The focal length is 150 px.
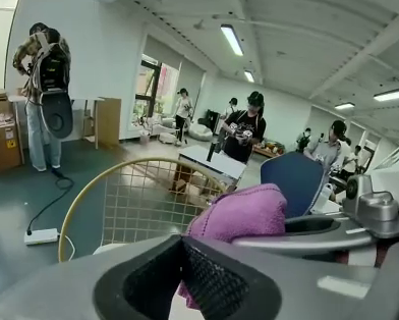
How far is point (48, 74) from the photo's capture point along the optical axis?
2.708ft

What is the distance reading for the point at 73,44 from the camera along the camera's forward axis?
4.912ft

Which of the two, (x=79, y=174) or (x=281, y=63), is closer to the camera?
(x=79, y=174)

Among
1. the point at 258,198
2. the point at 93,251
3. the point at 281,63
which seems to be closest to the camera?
the point at 258,198

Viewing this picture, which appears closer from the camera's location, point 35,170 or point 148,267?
point 148,267

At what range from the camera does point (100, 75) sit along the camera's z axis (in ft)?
6.987

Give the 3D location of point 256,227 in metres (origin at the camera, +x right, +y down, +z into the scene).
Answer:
(0.050, 0.057, 0.125)

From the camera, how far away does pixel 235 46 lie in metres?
2.591

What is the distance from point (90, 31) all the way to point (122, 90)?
1244 mm

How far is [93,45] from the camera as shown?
1.769 metres

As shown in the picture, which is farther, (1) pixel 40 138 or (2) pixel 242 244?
(1) pixel 40 138

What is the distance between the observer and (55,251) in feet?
1.939

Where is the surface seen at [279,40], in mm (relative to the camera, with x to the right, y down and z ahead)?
(1605, -2285, 2417)

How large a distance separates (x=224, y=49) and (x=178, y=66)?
139.5 cm

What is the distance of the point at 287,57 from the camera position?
2998mm

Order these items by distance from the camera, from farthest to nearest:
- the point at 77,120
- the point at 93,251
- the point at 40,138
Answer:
1. the point at 77,120
2. the point at 40,138
3. the point at 93,251

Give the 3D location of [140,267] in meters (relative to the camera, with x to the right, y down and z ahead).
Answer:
(-0.027, 0.053, 0.062)

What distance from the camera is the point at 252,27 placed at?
2.228 meters

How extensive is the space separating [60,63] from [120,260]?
1.656 metres

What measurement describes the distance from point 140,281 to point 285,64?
474.3 centimetres

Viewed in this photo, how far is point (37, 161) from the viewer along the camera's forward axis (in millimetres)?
1060

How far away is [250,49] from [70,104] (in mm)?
3832
